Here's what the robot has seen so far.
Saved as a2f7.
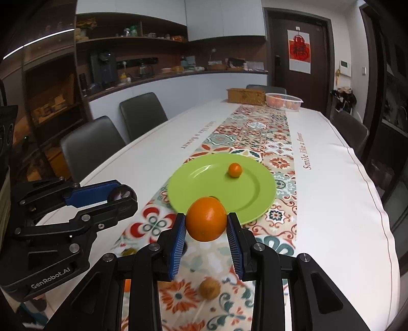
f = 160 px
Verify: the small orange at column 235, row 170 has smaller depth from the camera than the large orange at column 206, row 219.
No.
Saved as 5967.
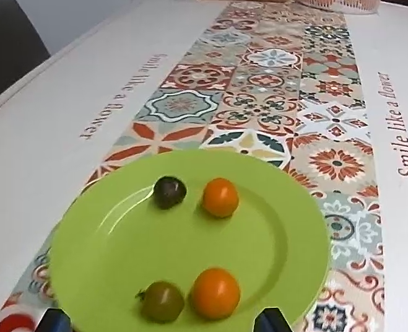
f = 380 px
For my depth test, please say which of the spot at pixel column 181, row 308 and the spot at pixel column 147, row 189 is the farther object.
The spot at pixel column 147, row 189.
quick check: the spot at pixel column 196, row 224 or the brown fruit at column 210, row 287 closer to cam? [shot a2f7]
The spot at pixel column 196, row 224.
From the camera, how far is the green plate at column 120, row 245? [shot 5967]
30.4 centimetres.
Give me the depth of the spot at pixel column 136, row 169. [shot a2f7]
41.5 centimetres.
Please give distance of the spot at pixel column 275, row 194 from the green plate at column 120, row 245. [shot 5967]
13.8 centimetres.
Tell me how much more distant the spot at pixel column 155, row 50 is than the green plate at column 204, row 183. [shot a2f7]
111.9 centimetres.
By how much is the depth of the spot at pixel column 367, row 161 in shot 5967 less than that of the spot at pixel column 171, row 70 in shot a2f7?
125.5 centimetres.
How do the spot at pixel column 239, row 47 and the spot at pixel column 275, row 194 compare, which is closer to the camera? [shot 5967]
The spot at pixel column 275, row 194.
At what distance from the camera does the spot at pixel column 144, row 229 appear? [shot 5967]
31.8 centimetres.
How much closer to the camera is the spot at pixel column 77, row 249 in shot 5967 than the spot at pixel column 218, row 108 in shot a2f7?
59.4 centimetres.
